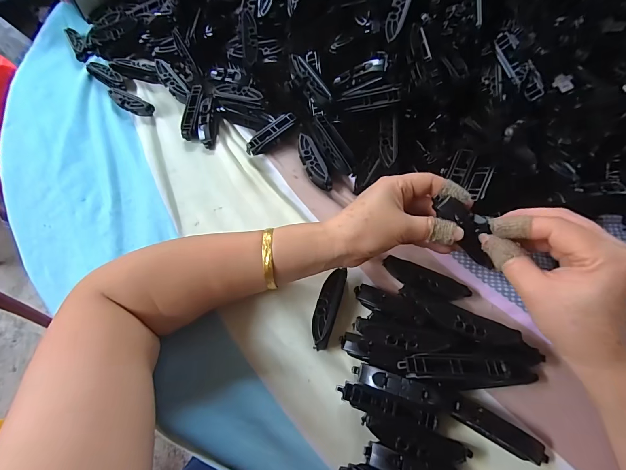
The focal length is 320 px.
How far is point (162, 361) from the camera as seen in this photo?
0.28m

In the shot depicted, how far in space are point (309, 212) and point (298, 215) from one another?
0.044ft

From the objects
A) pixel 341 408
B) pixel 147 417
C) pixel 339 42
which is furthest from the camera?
pixel 339 42

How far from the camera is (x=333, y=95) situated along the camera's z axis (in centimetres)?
38.4

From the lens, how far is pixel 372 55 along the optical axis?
1.166 ft

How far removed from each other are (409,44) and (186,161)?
27.6 cm

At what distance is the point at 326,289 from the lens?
0.997ft

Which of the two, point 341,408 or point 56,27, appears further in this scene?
point 56,27

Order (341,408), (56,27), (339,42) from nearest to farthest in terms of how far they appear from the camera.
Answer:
(341,408), (339,42), (56,27)

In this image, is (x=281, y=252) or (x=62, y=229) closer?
(x=281, y=252)

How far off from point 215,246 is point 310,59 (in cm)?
25.4

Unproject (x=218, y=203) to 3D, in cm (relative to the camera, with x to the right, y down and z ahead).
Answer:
(-10.9, -3.6, 36.3)

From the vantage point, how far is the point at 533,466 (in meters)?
0.26

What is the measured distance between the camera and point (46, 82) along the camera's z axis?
18.16 inches

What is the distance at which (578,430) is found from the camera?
268mm

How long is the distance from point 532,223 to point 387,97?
0.609 ft

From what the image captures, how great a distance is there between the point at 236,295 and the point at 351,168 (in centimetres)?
17.9

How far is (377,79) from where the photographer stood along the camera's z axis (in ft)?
1.17

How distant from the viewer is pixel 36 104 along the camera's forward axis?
0.44 meters

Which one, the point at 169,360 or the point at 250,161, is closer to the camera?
the point at 169,360

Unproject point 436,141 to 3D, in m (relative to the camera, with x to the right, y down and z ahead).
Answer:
(0.128, -0.098, 0.351)

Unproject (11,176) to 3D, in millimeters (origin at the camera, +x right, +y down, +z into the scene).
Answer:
(-380, -73, 382)

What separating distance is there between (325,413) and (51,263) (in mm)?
324
